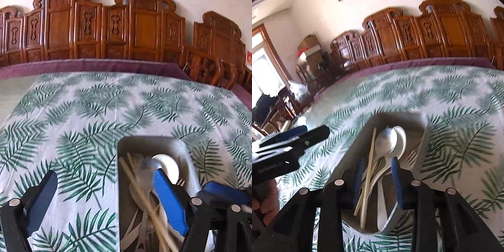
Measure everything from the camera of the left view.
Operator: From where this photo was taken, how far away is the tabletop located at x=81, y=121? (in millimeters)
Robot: I'd say 350 mm.
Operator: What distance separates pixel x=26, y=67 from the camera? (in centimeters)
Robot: The camera is 93.8 cm from pixel x=26, y=67.
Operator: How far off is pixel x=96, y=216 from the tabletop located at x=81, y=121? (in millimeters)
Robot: It's about 223 mm.
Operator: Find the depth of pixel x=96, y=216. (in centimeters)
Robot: Depth: 19.4 cm.
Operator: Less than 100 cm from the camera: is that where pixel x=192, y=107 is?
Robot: yes
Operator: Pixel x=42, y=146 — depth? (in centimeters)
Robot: Looks like 27.9 cm.
